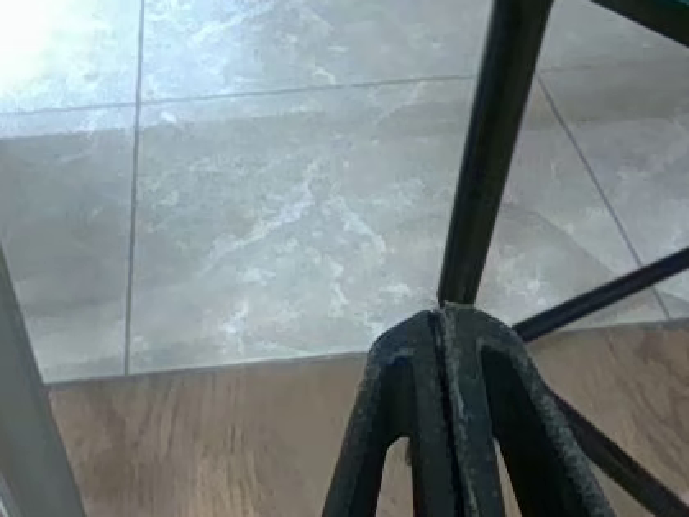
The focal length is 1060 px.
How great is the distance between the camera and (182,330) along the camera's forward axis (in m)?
1.184

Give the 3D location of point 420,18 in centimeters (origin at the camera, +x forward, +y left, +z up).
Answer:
(179.6, -12.3, 38.6)

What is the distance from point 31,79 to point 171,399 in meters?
0.762

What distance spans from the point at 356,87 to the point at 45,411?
1.061 metres

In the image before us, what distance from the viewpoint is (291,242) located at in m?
1.311

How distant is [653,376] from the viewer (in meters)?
1.101

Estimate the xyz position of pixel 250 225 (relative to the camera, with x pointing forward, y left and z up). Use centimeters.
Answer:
(134.0, 11.9, 3.7)

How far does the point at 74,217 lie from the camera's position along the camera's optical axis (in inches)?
53.71

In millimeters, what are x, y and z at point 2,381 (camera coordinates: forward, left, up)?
(598, 194, -70)

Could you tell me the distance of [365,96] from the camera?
1.597 metres

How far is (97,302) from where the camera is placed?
4.024ft

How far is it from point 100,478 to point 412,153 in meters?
0.661

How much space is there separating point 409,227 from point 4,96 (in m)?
0.688

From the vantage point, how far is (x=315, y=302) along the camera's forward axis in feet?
3.986

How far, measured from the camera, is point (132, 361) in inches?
45.10

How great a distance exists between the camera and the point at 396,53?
1701 millimetres
